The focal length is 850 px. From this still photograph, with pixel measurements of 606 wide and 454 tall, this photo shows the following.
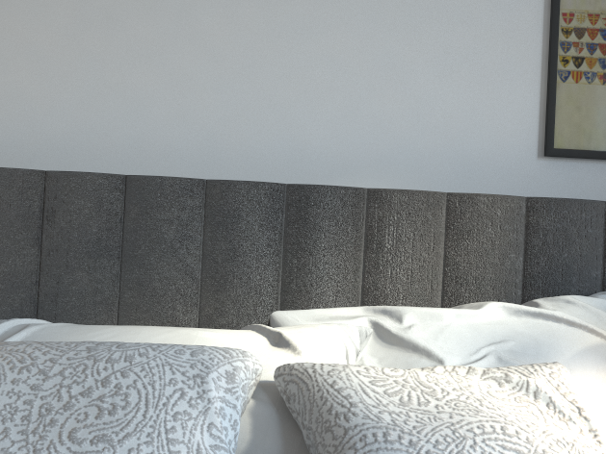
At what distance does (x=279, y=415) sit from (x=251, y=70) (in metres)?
0.94

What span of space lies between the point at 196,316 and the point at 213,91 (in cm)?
53

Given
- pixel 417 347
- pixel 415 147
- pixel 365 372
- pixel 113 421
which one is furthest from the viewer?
pixel 415 147

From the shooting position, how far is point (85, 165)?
1.98 metres

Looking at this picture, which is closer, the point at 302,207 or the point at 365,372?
the point at 365,372

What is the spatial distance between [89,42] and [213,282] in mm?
649

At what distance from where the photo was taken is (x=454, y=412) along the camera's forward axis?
1.19 m

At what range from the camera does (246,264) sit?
1.79 meters

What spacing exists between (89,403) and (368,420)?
373mm

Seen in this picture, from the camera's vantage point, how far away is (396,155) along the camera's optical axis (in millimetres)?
1951

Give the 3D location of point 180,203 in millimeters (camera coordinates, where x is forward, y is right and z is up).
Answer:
(1798, -254, 49)

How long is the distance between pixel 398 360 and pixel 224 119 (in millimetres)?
709

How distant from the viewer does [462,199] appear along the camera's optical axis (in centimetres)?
178

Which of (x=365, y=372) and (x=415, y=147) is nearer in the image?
(x=365, y=372)

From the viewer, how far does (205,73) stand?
1977mm

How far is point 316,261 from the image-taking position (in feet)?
5.84

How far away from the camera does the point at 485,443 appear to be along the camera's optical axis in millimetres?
1127

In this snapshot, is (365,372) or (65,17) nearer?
(365,372)

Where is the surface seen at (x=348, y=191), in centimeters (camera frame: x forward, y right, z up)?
(179, 10, 7)

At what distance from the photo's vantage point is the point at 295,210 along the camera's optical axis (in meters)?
1.79

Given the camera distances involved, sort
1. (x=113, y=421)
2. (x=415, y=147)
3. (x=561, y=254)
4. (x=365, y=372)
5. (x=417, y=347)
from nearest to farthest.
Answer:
1. (x=113, y=421)
2. (x=365, y=372)
3. (x=417, y=347)
4. (x=561, y=254)
5. (x=415, y=147)

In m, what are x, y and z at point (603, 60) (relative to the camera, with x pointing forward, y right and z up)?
(1.93, 0.69, 0.38)

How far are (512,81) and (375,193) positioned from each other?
45cm
